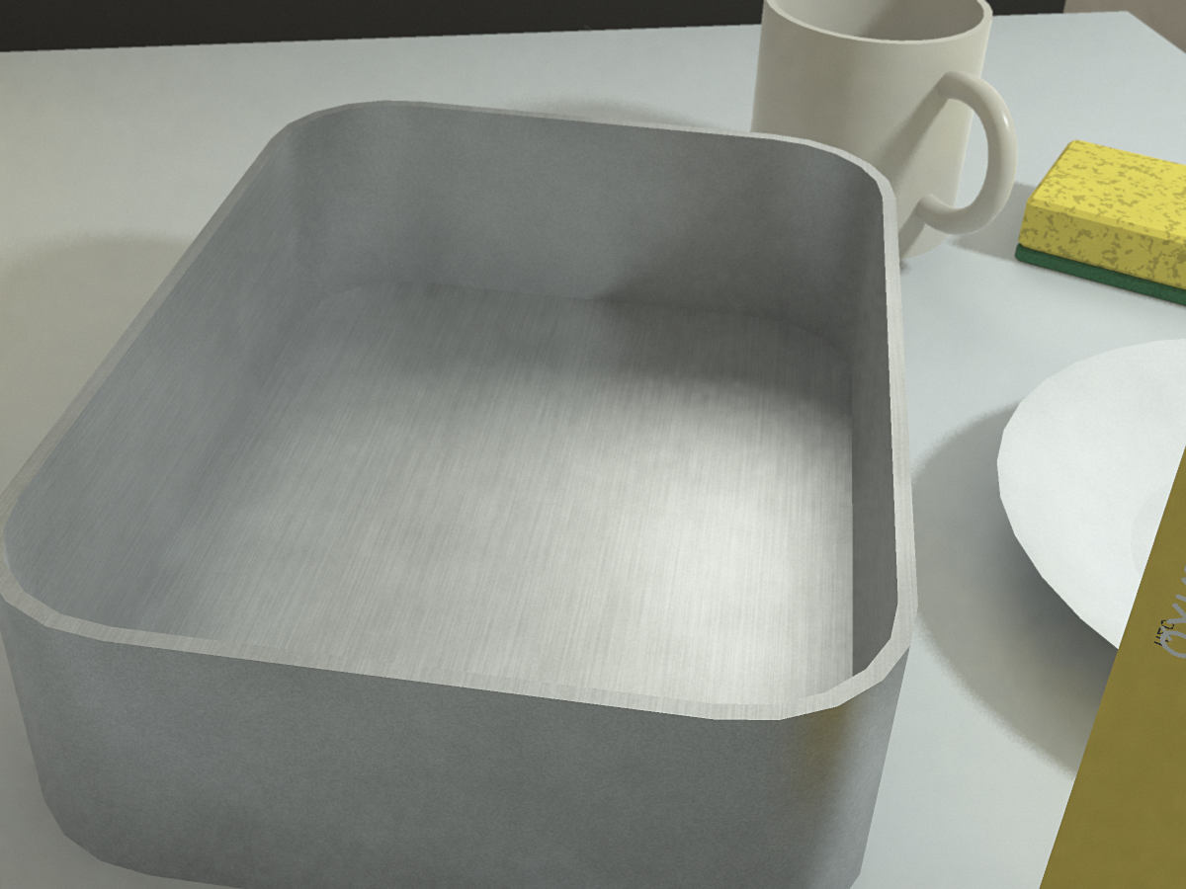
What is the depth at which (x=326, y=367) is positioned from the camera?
493mm

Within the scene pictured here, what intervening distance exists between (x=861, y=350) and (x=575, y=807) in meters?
0.222

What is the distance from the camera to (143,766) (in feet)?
1.016

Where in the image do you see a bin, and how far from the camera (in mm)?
(484,502), 438 mm

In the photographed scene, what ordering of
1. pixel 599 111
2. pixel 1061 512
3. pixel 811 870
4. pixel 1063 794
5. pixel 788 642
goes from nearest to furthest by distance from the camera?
pixel 811 870 → pixel 1063 794 → pixel 788 642 → pixel 1061 512 → pixel 599 111

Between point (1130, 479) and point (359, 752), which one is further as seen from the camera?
point (1130, 479)

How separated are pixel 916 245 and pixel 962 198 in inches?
2.35

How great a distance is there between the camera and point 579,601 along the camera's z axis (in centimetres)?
40.5

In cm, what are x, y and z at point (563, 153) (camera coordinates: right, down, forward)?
(-1.0, -9.7, 50.4)

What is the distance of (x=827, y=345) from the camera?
1.694ft

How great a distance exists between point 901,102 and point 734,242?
8.3cm

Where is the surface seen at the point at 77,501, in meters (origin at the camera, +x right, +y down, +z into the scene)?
(-0.121, 0.013, 0.355)

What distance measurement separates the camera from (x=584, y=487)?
0.446m

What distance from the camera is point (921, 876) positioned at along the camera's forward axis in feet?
1.111

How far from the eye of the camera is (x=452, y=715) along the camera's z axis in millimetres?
288

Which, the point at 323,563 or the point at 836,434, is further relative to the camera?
the point at 836,434

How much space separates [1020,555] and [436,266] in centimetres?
22.7

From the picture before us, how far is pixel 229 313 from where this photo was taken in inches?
17.51
